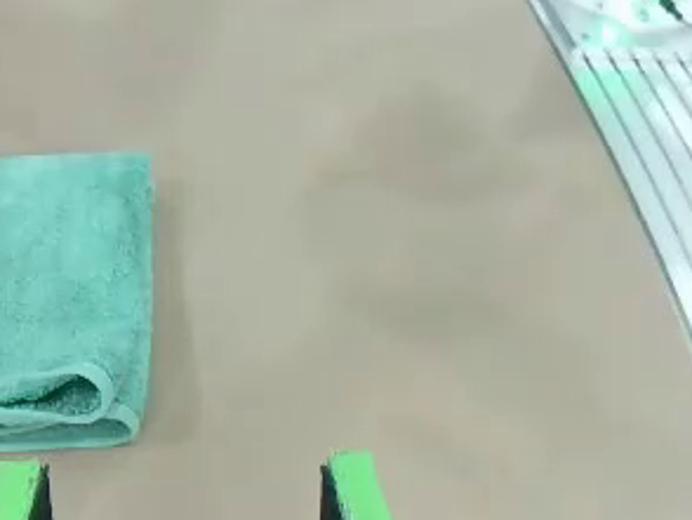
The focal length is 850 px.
[request] How much farther than the surface at column 180, row 509 is the surface at column 587, row 177 from the camera?
a. 37.9 centimetres
b. 16.1 centimetres
c. 24.7 centimetres
d. 58.1 centimetres
[reply] b.
[request] What distance separates the surface at column 521, row 151 from the camera?
a. 34.0 centimetres
b. 22.0 centimetres
c. 81.3 centimetres
d. 52.6 centimetres
[reply] d.
[request] Are the camera and the surface at column 655, row 88 separated by more than 100 centimetres?
a. Yes
b. No
[reply] b.
[request] Quick one: the surface at column 271, row 76 nearer the lens than the surface at column 347, row 314?
a. Yes
b. No
[reply] b.
[request] How far into the scene is the surface at column 410, row 429, counting from the camera?
a. 39.7 centimetres
b. 125.2 centimetres
c. 70.6 centimetres
d. 22.4 centimetres
[reply] a.
